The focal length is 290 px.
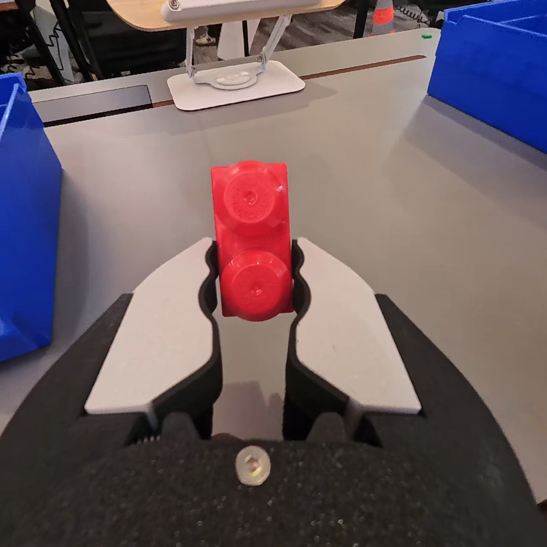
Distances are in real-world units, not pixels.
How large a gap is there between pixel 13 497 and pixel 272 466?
4.3 cm

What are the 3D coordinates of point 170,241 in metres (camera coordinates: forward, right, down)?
(0.275, -0.101, -0.032)

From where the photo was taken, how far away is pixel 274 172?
0.114 metres

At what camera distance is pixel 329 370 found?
71 millimetres

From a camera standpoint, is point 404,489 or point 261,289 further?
point 261,289

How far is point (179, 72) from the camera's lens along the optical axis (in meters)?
0.559

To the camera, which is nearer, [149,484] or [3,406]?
[149,484]

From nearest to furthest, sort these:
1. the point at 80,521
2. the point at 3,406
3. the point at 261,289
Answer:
the point at 80,521
the point at 261,289
the point at 3,406

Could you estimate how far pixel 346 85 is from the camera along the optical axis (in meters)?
0.498

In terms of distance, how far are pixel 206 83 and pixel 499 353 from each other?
56.9cm

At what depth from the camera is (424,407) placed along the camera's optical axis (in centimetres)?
6.5

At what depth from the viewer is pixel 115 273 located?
0.824 ft

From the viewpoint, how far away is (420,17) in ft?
9.687

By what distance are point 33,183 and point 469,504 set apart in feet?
1.099

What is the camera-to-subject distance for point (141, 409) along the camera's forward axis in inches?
2.41

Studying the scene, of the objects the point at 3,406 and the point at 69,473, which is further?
the point at 3,406

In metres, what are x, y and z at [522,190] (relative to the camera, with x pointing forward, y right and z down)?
(0.318, 0.259, -0.088)

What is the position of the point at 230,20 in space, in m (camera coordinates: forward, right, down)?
(0.370, -0.059, -0.336)

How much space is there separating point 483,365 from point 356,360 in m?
0.181

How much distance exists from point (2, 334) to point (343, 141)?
0.394m

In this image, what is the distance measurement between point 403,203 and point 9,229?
33.6cm

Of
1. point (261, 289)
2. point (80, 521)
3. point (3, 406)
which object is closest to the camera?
point (80, 521)

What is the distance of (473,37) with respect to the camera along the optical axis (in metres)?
0.373
